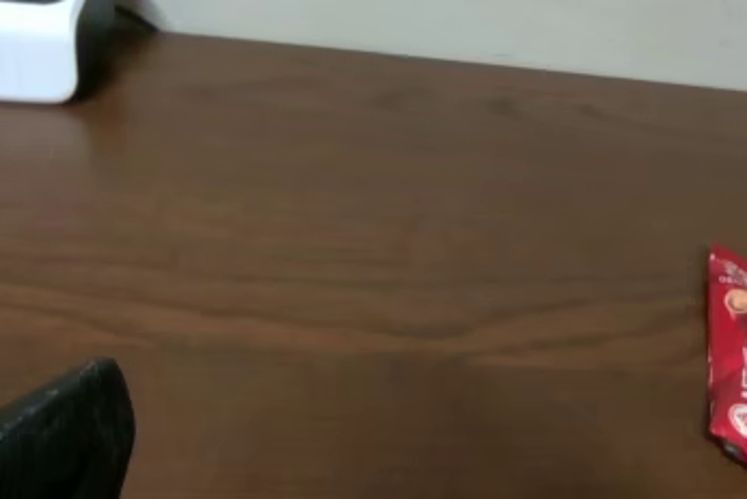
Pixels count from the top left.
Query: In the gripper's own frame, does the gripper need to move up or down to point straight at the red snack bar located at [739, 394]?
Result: Down
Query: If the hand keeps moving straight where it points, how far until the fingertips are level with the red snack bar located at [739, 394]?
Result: About 17.5 cm
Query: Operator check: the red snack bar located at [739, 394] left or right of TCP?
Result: Right
